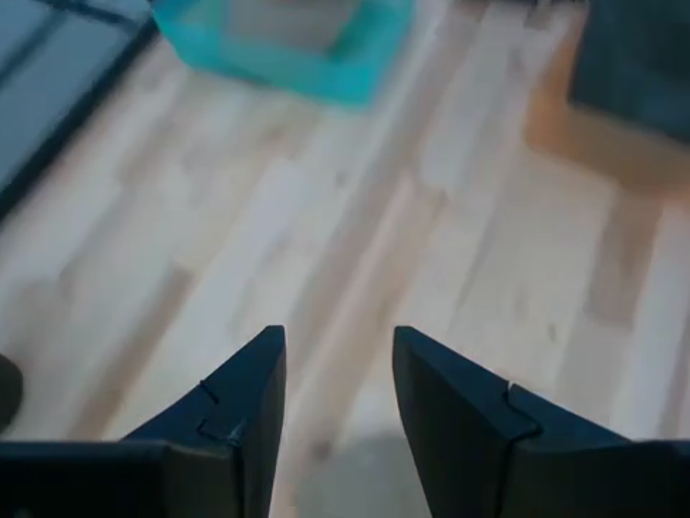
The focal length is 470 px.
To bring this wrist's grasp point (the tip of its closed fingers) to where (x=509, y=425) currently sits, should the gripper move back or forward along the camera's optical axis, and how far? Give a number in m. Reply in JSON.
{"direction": "back", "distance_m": 0.046}

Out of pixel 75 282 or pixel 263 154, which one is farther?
pixel 263 154

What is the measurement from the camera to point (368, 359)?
390 mm

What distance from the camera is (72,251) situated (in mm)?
439

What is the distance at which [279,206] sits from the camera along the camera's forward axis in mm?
454

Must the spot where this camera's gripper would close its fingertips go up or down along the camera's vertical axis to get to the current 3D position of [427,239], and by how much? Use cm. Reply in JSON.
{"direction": "up", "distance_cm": 3.8}

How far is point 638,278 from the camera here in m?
0.42

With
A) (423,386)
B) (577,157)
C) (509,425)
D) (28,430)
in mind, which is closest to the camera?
(509,425)

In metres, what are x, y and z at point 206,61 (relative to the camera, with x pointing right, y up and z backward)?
(-0.158, 0.224, -0.515)

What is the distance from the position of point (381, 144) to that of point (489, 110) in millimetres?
119

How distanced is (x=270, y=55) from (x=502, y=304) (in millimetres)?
326

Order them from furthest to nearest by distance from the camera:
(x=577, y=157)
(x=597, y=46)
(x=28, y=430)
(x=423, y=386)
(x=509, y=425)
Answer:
(x=577, y=157), (x=597, y=46), (x=28, y=430), (x=423, y=386), (x=509, y=425)

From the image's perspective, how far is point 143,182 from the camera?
47.0 cm

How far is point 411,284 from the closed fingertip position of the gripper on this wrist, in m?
0.31

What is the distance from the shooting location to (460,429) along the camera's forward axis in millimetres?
74

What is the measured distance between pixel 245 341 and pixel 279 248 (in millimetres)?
93

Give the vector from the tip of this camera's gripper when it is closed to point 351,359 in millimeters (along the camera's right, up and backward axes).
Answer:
(5, -63, -281)

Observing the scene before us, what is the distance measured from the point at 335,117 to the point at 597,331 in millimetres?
318

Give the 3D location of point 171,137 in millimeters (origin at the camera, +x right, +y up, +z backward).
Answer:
(-190, 133, -494)

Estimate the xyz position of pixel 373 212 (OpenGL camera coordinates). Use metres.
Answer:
(0.025, 0.044, -0.449)

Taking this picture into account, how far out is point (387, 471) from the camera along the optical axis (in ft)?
1.16

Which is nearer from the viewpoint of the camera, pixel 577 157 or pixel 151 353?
pixel 151 353

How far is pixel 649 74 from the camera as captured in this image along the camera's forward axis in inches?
15.59

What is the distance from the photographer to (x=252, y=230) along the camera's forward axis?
0.44 meters

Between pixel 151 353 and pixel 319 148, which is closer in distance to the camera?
pixel 151 353

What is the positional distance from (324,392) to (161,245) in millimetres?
211

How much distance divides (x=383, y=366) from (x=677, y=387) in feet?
0.73
